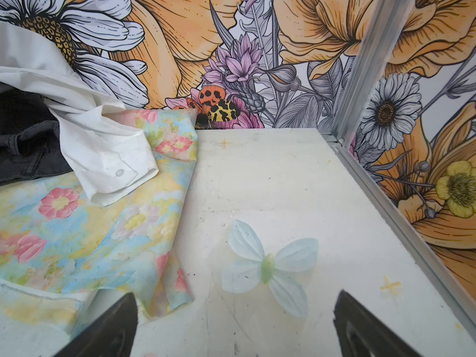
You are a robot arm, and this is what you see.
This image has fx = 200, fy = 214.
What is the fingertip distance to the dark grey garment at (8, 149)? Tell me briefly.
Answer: 404 mm.
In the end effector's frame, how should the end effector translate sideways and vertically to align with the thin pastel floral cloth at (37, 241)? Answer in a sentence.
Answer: Go 219 mm left and 61 mm down.
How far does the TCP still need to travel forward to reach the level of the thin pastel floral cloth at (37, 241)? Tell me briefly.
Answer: The thin pastel floral cloth: 115 mm.
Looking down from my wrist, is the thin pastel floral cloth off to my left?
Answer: Yes.
